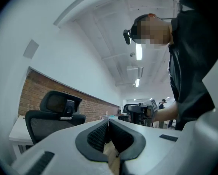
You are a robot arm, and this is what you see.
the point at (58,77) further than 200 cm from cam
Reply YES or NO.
NO.

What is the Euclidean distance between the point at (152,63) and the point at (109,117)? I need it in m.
It comes to 3.497 m.

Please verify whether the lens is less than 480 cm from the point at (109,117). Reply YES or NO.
YES.

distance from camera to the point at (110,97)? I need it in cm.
The camera is 312.4 cm from the point at (110,97).

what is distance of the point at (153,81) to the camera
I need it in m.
It's 4.173 m away.

